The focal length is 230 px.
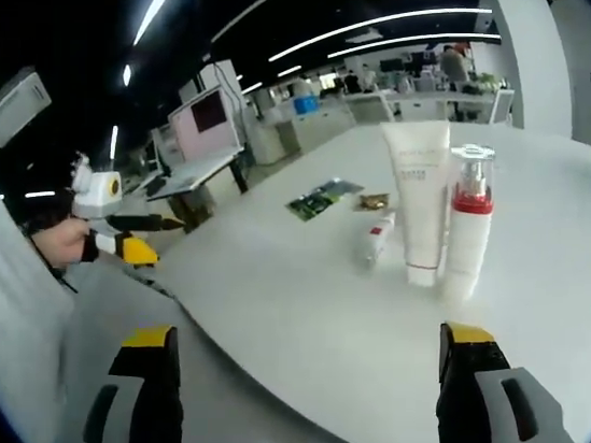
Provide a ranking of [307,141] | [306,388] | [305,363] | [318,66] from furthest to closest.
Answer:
[318,66] → [307,141] → [305,363] → [306,388]

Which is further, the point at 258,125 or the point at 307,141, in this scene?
the point at 258,125

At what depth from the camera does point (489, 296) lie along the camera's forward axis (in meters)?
0.181

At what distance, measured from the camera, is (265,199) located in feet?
2.082

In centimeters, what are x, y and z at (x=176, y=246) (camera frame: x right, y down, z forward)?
(-33.6, 6.8, 57.7)

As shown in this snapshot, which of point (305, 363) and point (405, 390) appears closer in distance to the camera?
point (405, 390)

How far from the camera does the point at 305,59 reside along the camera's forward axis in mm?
4619

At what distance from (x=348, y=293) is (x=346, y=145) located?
2.388 ft

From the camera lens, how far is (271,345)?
24.0 cm

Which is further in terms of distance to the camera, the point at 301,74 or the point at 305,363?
the point at 301,74

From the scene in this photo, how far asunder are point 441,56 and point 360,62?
2301mm

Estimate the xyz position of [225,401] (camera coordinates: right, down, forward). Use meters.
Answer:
(-0.081, 0.198, 0.186)

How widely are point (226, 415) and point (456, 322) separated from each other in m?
0.266

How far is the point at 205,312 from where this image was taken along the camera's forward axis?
0.323 m

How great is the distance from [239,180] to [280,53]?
520.6 cm

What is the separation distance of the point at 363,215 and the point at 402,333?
24.7 cm

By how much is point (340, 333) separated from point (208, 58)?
0.665 metres

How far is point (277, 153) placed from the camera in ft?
12.600

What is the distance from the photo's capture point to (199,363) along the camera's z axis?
0.790ft

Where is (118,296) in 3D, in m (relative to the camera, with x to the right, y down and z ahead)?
(-0.255, 0.103, 0.242)

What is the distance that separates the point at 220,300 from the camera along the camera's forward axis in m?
0.338

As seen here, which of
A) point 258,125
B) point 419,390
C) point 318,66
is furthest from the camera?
point 318,66

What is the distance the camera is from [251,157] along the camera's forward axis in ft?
13.390
